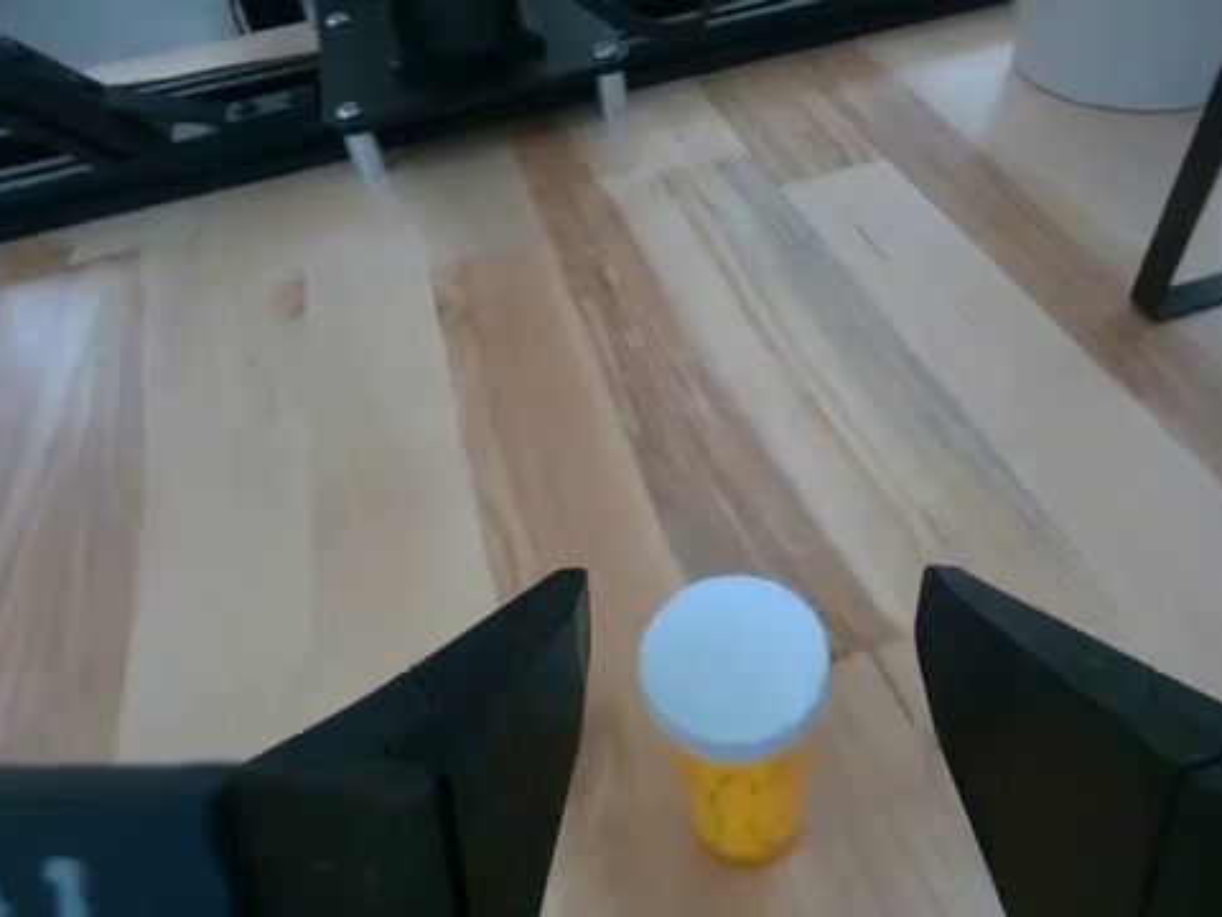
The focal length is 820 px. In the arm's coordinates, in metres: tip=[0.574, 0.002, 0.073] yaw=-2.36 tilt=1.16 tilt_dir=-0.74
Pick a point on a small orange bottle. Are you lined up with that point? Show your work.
Small orange bottle: pixel (731, 719)
Going straight down, the gripper lands at: (760, 637)
Error right in the picture ≈ -0.005 m
Error up in the picture ≈ -0.012 m
Picture right, in the arm's axes = (cos(yaw), sin(yaw)) = (cos(-2.36), sin(-2.36)) = (-0.710, -0.704)
Picture up, in the arm's axes = (-sin(yaw), cos(yaw)) = (0.704, -0.710)
Move = error right × picture right + error up × picture up = -0.005 × (-0.710, -0.704) + (-0.012) × (0.704, -0.710) = (-0.005, 0.012) m
Goal = tip + move = (0.574, 0.002) + (-0.005, 0.012) = (0.569, 0.014) m
Length of the move = √((-0.005)² + 0.012²) = 0.013 m
Lined up (within 0.02 m)? 0.013 < 0.02, so yes
